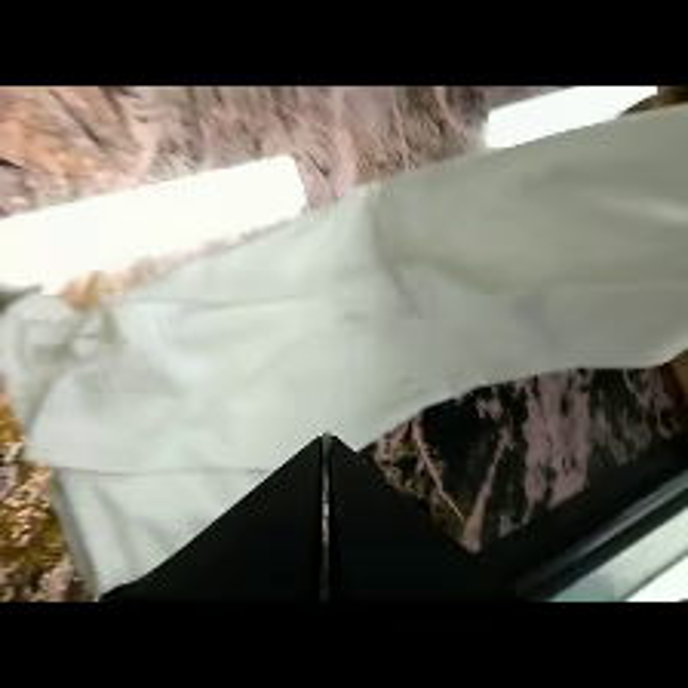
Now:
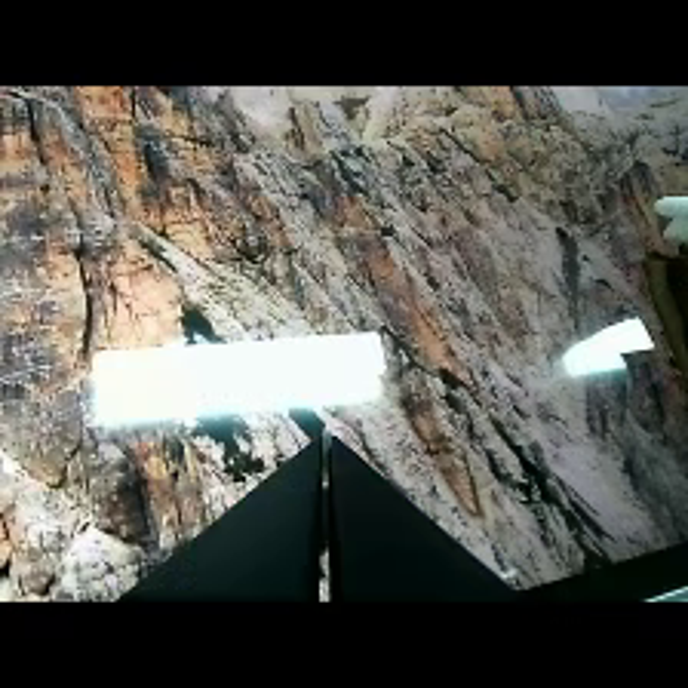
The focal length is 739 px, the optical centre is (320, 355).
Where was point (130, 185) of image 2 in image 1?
out of view
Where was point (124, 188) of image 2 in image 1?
out of view
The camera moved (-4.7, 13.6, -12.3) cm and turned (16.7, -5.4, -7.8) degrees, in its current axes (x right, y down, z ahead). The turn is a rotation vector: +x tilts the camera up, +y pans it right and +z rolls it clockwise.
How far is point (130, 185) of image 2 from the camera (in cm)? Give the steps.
Same point in image 1: out of view, so can't triangulate
Estimated depth ≈ 54.7 cm
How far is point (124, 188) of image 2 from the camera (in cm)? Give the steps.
Same point in image 1: out of view, so can't triangulate
Estimated depth ≈ 54.5 cm
